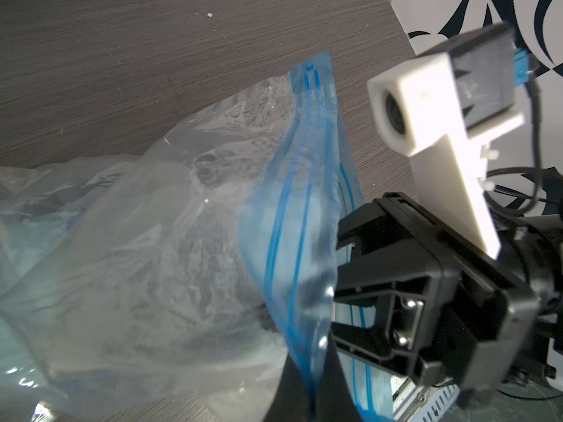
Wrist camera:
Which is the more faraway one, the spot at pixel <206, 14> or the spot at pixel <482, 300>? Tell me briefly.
Looks like the spot at pixel <206, 14>.
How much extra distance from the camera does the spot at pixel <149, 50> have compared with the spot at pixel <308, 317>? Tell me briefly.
About 26.9 cm further away.
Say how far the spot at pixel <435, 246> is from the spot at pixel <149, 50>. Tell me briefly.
approx 43.1 cm
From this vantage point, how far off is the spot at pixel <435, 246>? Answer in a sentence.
I'd estimate 10.8 cm.
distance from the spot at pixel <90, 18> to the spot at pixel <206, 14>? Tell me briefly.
Somewhere around 15.4 cm.
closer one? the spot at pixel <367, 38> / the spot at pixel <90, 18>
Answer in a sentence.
It looks like the spot at pixel <90, 18> is nearer.
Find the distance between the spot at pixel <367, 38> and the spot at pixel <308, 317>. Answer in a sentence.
That's roughly 55.5 cm.
